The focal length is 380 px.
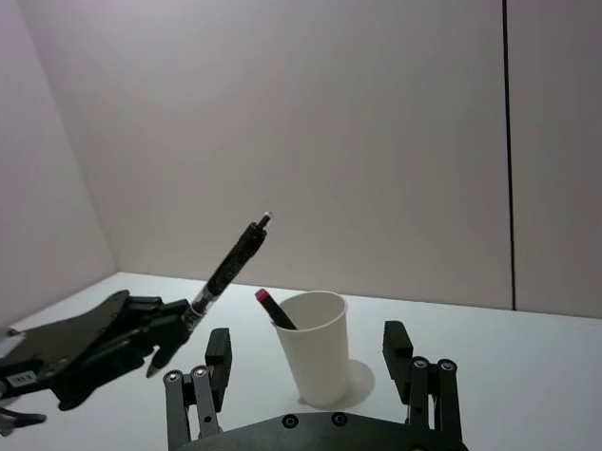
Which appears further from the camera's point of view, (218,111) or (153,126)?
(153,126)

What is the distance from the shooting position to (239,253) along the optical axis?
0.220 meters

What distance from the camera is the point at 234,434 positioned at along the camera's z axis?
10.4cm

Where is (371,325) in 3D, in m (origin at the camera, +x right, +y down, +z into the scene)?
(0.109, 0.154, 0.579)

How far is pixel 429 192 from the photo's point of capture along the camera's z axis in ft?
1.773

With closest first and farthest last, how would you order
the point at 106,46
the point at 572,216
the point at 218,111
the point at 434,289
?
1. the point at 572,216
2. the point at 434,289
3. the point at 218,111
4. the point at 106,46

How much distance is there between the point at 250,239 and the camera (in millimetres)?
217

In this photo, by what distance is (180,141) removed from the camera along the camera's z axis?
0.726 meters

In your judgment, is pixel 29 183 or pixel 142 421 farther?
pixel 29 183

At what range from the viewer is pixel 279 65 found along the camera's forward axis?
577mm

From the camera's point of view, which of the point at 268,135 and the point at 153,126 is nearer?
the point at 268,135

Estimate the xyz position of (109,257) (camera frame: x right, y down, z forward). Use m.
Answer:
(-0.495, 0.084, 0.961)

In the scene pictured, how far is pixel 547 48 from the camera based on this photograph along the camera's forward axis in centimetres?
41.2

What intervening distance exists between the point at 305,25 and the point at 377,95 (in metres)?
0.145

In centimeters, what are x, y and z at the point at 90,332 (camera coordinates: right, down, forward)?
(-14.1, 7.2, 24.7)

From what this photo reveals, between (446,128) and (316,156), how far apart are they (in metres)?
0.202

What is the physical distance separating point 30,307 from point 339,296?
75.3 centimetres

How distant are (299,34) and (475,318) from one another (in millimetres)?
486

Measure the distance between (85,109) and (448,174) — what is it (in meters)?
0.770

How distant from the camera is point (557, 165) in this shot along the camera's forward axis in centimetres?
45.0

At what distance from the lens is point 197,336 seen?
0.642 m

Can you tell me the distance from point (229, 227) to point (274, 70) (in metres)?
0.317

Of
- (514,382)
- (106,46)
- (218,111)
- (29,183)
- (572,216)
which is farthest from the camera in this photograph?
(29,183)
